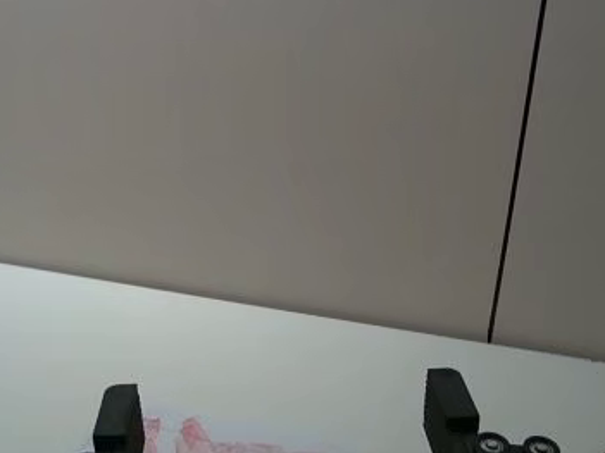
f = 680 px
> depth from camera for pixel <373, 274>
Maybe 66.7 centimeters.
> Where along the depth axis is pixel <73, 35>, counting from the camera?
About 64.4 centimeters from the camera.
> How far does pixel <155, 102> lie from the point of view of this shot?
Roughly 65.1 centimeters.
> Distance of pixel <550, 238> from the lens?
Maybe 61.1 centimeters.
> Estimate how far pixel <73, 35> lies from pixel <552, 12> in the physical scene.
Straight line: 43.0 centimeters.
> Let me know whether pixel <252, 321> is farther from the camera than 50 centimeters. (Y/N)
Y
